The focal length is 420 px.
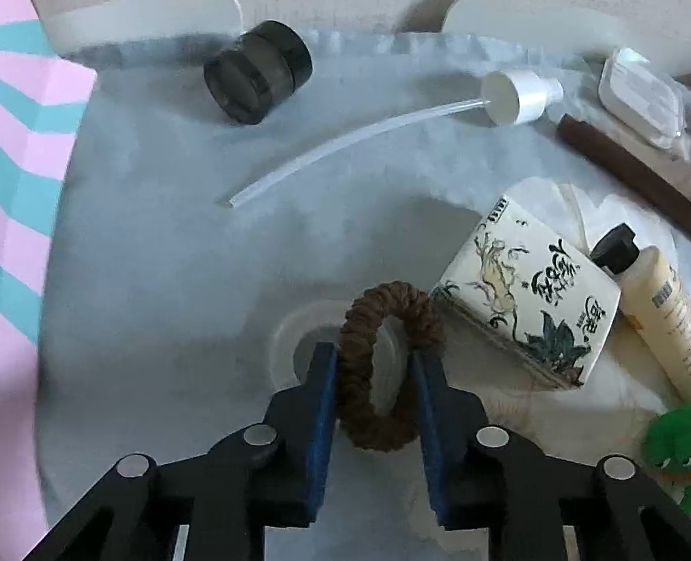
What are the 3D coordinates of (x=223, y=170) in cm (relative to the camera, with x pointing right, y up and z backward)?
(-4.5, 4.0, -14.5)

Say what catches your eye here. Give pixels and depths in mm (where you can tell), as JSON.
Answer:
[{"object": "printed packet", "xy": [521, 298]}, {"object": "brown scrunchie", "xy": [377, 373], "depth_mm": 124}]

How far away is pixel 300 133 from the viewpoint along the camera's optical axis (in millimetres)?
155

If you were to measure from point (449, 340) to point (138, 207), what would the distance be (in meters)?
0.117

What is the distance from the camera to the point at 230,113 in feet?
0.505

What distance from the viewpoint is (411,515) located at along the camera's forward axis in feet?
0.352

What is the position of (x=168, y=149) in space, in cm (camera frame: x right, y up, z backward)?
(-6.9, 5.0, -14.6)

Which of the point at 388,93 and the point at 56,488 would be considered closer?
the point at 56,488

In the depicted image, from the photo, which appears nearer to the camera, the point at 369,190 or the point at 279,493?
the point at 279,493

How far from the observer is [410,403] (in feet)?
0.376

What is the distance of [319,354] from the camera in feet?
0.363

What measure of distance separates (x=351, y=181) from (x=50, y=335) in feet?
0.390

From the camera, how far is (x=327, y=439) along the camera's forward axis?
8.8 cm

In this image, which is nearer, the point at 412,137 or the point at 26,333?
the point at 26,333

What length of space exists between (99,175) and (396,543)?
0.534 feet

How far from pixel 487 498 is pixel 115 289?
12.2cm

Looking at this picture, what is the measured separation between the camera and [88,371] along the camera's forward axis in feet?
0.365

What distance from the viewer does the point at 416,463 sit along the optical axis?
0.115m
